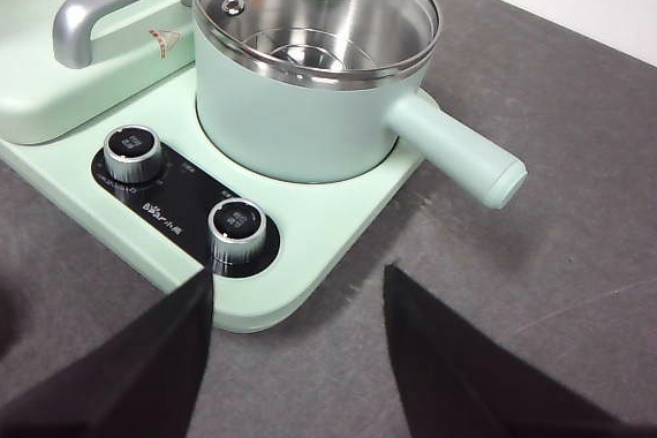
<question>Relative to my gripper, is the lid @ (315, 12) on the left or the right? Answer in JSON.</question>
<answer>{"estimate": "right"}</answer>
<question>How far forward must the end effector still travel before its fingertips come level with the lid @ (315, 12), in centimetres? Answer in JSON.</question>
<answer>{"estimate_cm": 22.7}</answer>
